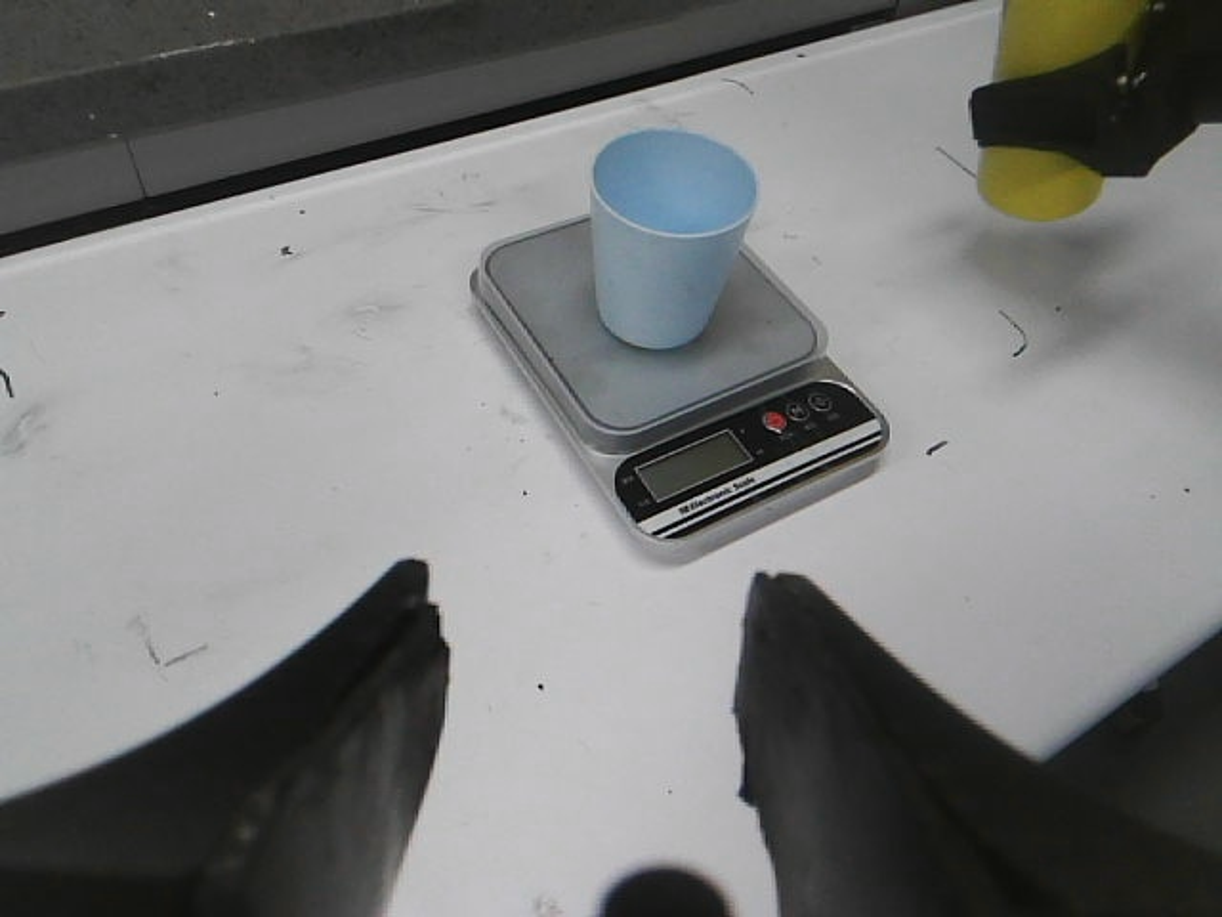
Width of the cup please.

0.066 meters.

Need the cup's length.

0.100 meters.

